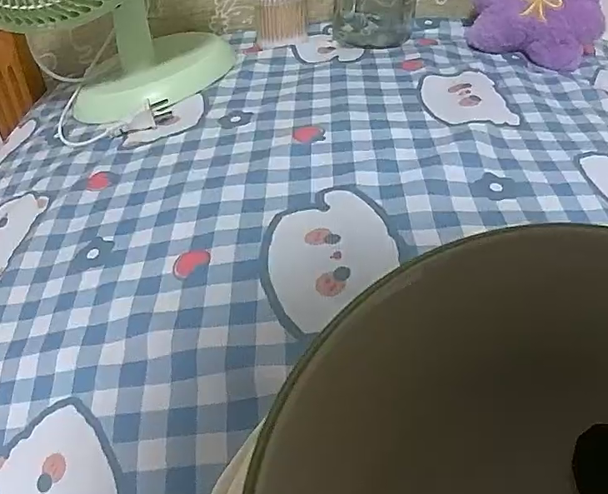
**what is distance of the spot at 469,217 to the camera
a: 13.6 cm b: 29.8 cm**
b

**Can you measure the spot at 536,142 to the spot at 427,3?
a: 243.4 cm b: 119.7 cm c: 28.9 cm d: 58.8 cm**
c

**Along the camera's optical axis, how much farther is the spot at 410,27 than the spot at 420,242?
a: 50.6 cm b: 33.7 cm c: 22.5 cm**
c

